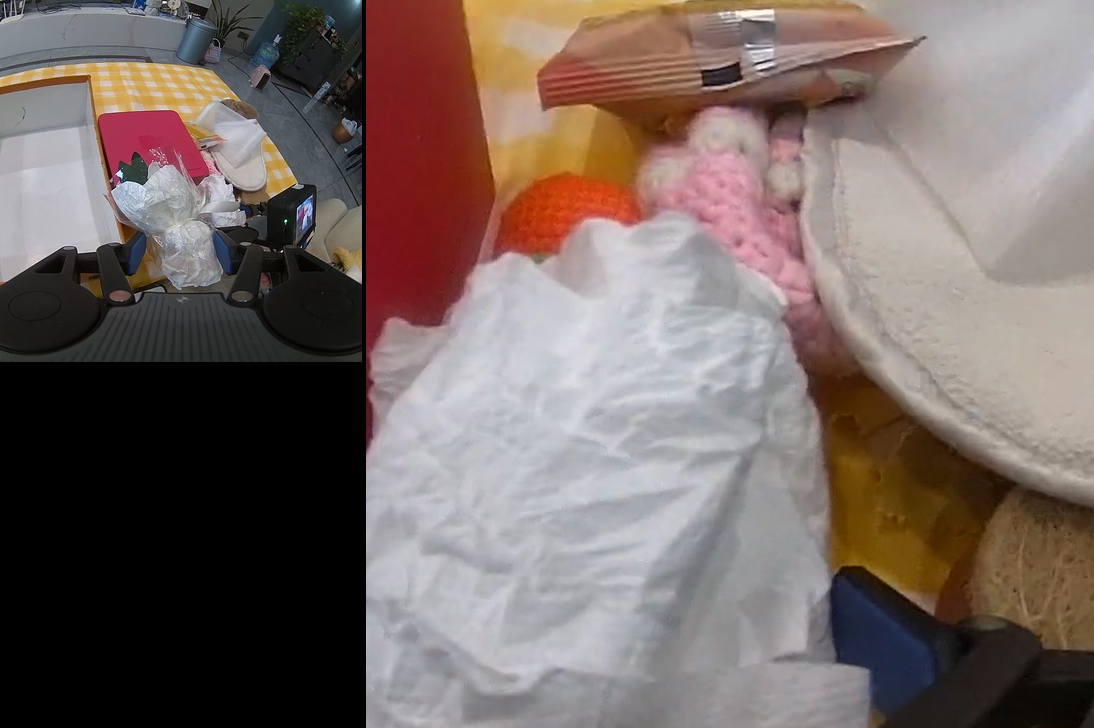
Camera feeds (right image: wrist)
From the viewpoint of this photo, point <557, 678> is 3 in away.
The range from the camera to point <612, 407> is 4 in.
The picture puts point <565, 547> at a depth of 3 in.
The distance from the camera to point <561, 504> comes out to 4 in.
As the crow flies, point <612, 407> to point <620, 623> is 1 in.
The distance between the lens and point <620, 623> is 3 in.
The estimated depth of point <590, 629> from the camera is 3 in.
